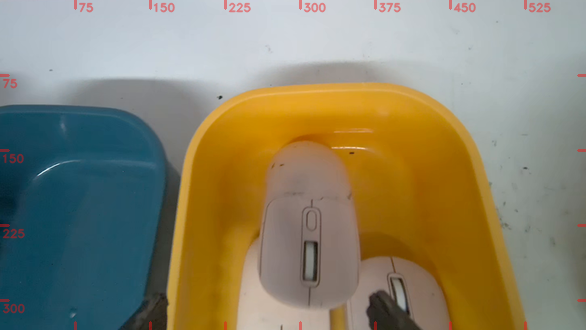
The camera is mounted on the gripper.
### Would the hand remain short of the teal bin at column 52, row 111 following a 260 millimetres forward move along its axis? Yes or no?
no

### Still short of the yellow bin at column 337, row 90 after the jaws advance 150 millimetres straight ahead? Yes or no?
no

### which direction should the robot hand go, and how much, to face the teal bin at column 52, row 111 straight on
left 146 millimetres, up 29 millimetres

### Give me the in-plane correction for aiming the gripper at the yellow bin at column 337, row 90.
right 41 millimetres, up 44 millimetres

